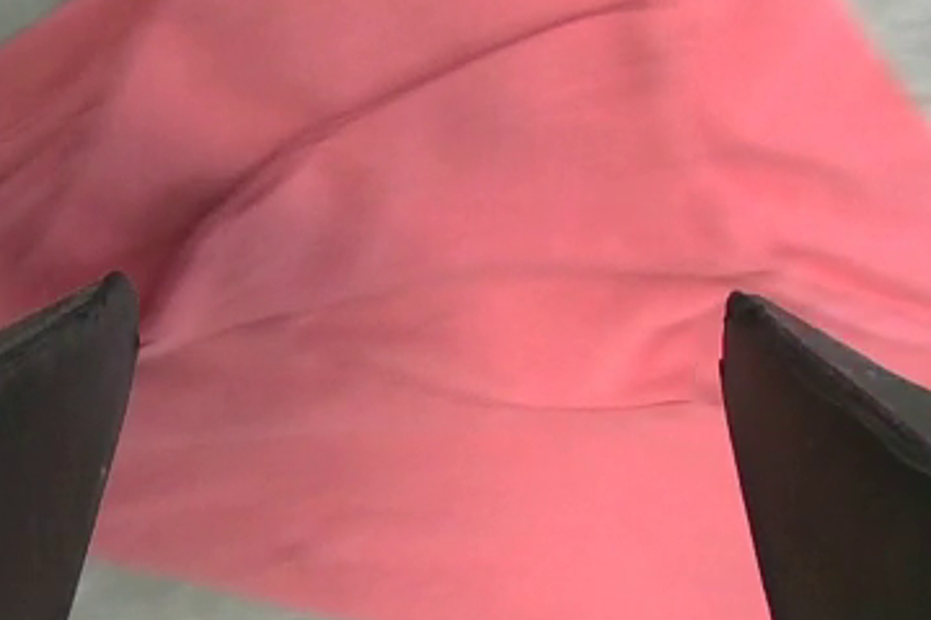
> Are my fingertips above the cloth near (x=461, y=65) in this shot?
No.
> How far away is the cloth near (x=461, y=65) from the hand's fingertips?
My estimate: 0.13 meters.
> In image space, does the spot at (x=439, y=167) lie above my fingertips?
Yes.
